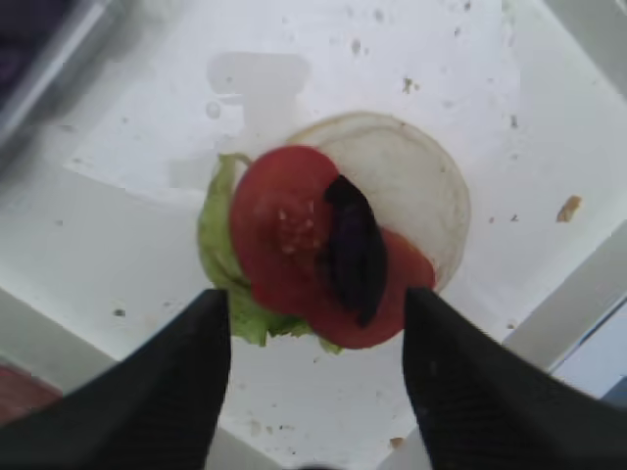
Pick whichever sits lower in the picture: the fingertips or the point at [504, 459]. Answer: The point at [504, 459].
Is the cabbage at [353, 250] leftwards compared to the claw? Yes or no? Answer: No.
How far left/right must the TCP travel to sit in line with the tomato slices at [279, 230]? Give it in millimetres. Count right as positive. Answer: -13
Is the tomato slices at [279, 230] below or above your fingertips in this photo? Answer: Above.
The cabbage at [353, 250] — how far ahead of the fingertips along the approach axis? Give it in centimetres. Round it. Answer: 5
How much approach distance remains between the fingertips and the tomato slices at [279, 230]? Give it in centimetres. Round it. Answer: 6
